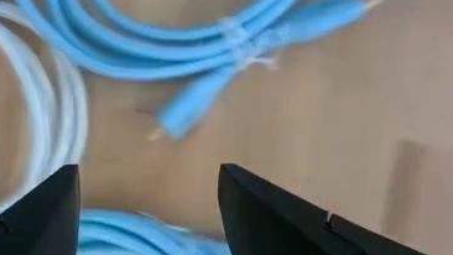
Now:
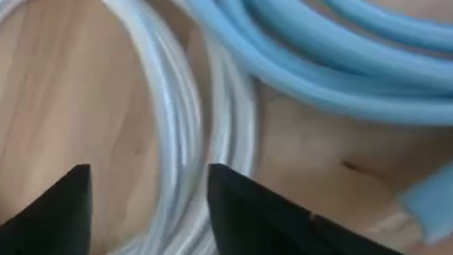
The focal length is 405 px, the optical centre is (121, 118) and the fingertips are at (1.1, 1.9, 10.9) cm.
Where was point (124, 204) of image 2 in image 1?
[10, 165]
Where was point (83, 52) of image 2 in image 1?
out of view
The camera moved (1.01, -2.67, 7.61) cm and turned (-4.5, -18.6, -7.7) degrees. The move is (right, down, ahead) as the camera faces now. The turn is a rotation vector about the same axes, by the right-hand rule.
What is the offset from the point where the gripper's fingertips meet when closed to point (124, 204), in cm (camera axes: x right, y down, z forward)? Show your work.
In image 1: (10, 165)
Lens distortion: small
Without the rotation = (10, 165) rotated by (4.5, 18.6, 7.7) degrees = (141, 126)
Parallax in y = 126 - 204 = -78 px
Pixels from centre = 126 - 118 = 8 px
Depth = (focal length * move down - pixels from centre * move ahead) / parallax = (405 * (-2.67) - 8 * 7.61) / (-78) = (-1081.35 - 60.88) / (-78) = -1142.23 / (-78) = 14.6 cm
Right of the camera = (x - centre x) * depth / focal length = (124 - 121) * 14.6 / 405 = 0.1 cm
Down from the camera = (y - centre y) * depth / focal length = (204 - 118) * 14.6 / 405 = 3.1 cm
Offset = (right, down, depth) - fingertips = (0.1, 3.1, 14.6) - (1.1, 1.9, 10.9) = (-1.0, 1.2, 3.7) cm
Between the fingers? no
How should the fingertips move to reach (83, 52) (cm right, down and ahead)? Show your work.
In image 1: out of view, so can't triangulate
Depth by eye ≈ 15.2 cm
Right of the camera = (x - centre x) * depth / focal length = (83 - 121) * 15.2 / 405 = -1.4 cm
Down from the camera = (y - centre y) * depth / focal length = (52 - 118) * 15.2 / 405 = -2.5 cm
Offset = (right, down, depth) - fingertips = (-1.4, -2.5, 15.2) - (1.1, 1.9, 10.9) = (-2.5, -4.4, 4.3) cm
Between the fingers? no
